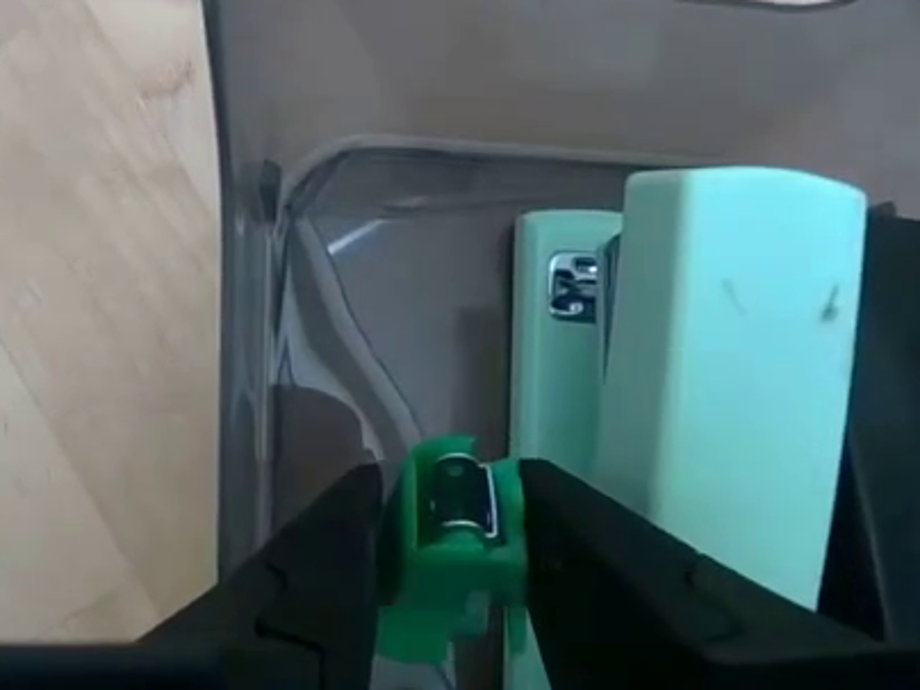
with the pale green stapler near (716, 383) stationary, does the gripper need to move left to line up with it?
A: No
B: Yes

A

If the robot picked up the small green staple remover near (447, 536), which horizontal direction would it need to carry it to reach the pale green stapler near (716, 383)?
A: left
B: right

B

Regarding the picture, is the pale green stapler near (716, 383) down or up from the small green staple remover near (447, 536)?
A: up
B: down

A

